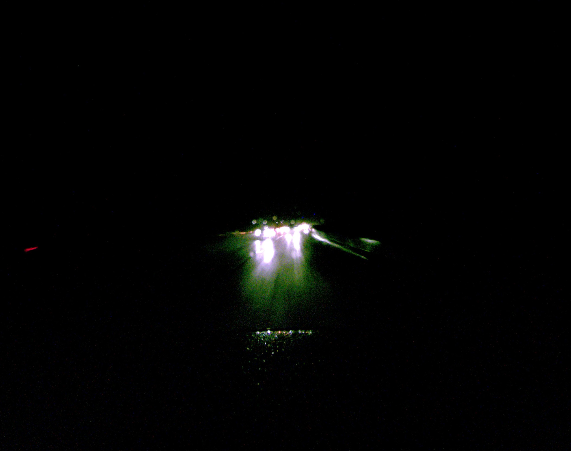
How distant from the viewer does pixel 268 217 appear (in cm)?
554

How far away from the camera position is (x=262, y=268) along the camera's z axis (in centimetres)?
793

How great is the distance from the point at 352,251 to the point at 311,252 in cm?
223

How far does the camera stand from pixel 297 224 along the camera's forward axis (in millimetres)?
46201

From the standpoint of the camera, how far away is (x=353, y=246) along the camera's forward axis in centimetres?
1060

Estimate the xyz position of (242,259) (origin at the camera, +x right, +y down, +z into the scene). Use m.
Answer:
(-2.27, 1.63, 10.34)

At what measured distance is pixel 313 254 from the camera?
11.1 meters

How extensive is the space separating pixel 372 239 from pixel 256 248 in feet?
28.6

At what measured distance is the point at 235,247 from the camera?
16.2m

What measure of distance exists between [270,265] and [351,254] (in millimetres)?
4481

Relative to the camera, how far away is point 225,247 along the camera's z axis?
1684 cm

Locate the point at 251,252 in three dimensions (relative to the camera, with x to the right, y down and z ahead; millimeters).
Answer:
(-2261, 1609, 12851)

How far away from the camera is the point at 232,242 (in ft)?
73.9

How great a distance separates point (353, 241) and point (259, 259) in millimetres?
5052

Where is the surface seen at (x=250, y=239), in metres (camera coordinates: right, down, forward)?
(-4.90, 1.57, 27.10)

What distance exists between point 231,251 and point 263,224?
9.66 metres

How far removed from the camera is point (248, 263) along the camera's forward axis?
917 cm
